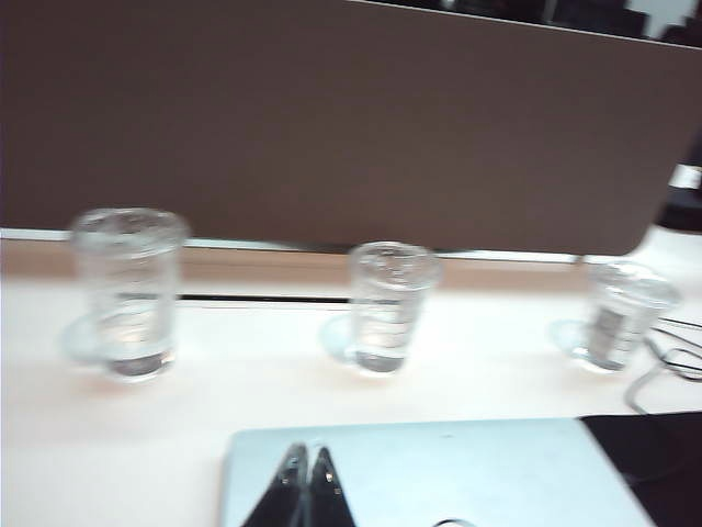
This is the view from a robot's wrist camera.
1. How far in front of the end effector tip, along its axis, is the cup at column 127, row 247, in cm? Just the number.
30.8
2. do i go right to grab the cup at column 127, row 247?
no
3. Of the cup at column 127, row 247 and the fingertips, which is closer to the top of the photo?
the cup at column 127, row 247
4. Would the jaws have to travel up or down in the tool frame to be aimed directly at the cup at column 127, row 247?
down
